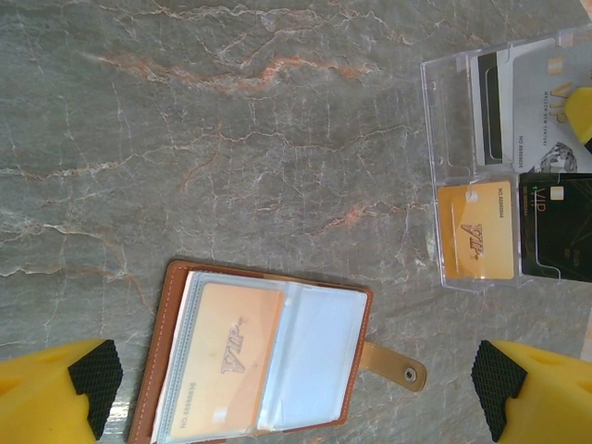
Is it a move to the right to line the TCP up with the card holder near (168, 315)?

No

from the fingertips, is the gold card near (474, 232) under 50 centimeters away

Yes

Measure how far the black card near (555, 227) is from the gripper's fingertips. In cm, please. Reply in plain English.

Measured at the fingertips, my distance to the black card near (555, 227) is 29.7 centimeters.

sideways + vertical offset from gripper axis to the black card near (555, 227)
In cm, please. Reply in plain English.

Aligning the claw with the black card near (555, 227) in the tool frame takes 21.2 centimeters to the right and 6.0 centimeters down.

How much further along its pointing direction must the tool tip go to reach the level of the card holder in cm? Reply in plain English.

The axial distance from the jaws to the card holder is 8.2 centimeters.

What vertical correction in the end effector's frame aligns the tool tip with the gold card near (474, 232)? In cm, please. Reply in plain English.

The up/down offset of the gold card near (474, 232) from the tool axis, in the gripper's own frame, is 7.0 centimeters down.

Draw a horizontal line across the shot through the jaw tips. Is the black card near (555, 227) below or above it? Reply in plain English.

In the shot, the black card near (555, 227) is above the jaw tips.

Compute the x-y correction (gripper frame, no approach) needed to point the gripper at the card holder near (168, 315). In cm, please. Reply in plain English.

To center the card holder near (168, 315) on the tool axis, the gripper moves 6.8 centimeters to the left and 5.6 centimeters down.

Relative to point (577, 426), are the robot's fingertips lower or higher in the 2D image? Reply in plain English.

The robot's fingertips are higher in the 2D image.

